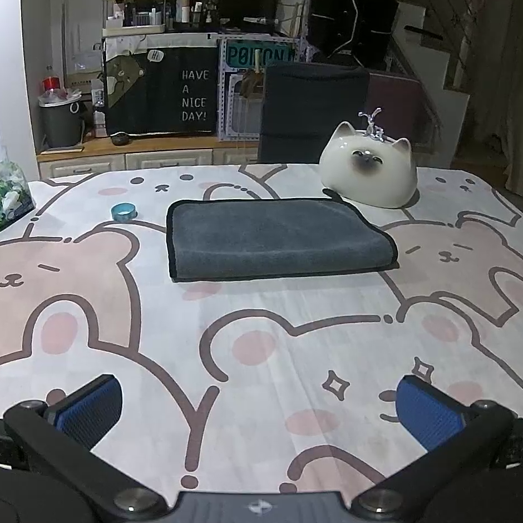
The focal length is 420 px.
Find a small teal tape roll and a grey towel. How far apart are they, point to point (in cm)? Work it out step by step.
Small teal tape roll: pixel (125, 211), depth ≈ 60.6 cm
Grey towel: pixel (304, 236), depth ≈ 57.9 cm
Offset in the image plane ≈ 27.1 cm
Depth offset = 60.6 − 57.9 = 2.7 cm
Total distance = √(offset in the image plane² + depth offset²) = √(27.1² + 2.7²) = 27.2 cm
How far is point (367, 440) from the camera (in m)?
0.349
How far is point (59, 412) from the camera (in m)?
0.102
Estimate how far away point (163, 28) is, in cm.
184.3
